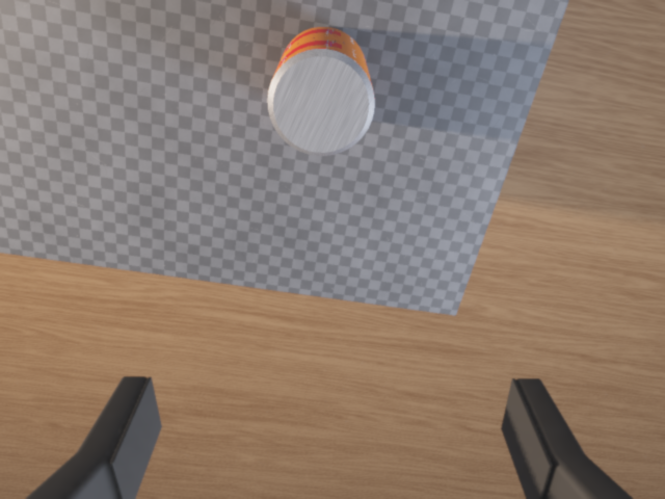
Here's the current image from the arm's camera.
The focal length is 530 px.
How far does the camera sit from the can at column 321, row 93, in m? Answer in a sentence.
The depth at the can at column 321, row 93 is 0.356 meters.
Let me know the depth of point column 200, row 38. In m, please. Answer in a sentence.
Point column 200, row 38 is at a depth of 0.442 meters.
Is point column 562, row 165 nearer to the point the photo was taken from than point column 304, row 103? Yes or no?
no
Can you tell me which is farther away, point column 620, row 184 or point column 418, row 76? Answer in a sentence.
In this photo, of point column 620, row 184 and point column 418, row 76, the more distant one is point column 620, row 184.
Which of these is closer to the viewer: point column 443, row 34 or point column 504, row 284? Answer in a sentence.
Of the two, point column 443, row 34 and point column 504, row 284, the one nearest the camera is point column 443, row 34.
